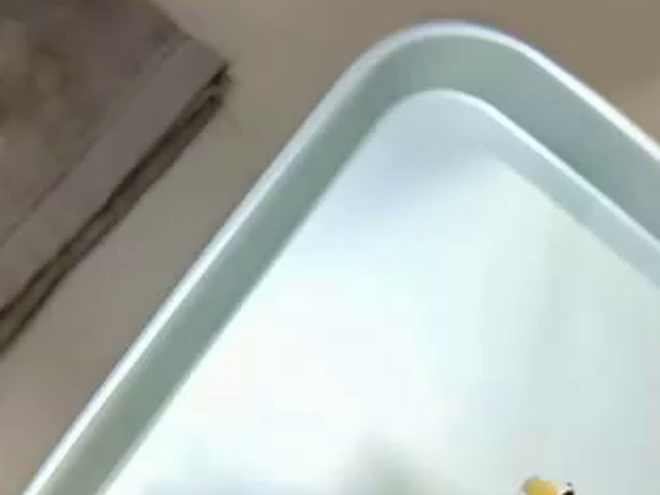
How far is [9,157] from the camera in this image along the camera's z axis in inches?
9.37

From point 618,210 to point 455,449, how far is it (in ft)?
0.36

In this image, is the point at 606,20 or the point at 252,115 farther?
the point at 606,20

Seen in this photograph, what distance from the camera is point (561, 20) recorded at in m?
0.30

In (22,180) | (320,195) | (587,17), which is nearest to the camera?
(22,180)

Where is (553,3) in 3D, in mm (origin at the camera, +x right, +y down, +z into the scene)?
(92, -101, 300)

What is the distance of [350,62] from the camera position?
278 mm

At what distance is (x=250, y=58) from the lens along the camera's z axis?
0.27m

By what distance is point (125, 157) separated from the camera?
0.789ft

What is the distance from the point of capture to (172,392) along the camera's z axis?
0.770 ft

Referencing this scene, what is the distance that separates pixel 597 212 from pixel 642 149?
3.1 cm

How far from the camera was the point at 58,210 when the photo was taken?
236 mm

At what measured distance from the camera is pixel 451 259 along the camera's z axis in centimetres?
26.5

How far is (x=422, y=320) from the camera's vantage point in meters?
0.26

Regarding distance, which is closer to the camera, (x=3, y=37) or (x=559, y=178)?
(x=3, y=37)

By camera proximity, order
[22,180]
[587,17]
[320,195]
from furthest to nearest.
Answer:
[587,17], [320,195], [22,180]

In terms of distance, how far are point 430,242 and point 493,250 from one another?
2.4 cm

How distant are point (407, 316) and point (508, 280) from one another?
0.131 ft

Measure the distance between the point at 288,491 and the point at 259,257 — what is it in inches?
2.97

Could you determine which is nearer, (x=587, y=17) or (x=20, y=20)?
(x=20, y=20)

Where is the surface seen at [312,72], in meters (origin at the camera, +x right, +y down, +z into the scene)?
(-0.006, -0.063, 0.275)

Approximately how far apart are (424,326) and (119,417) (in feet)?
0.34

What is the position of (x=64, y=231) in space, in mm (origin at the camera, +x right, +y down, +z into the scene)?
(-84, -6, 235)
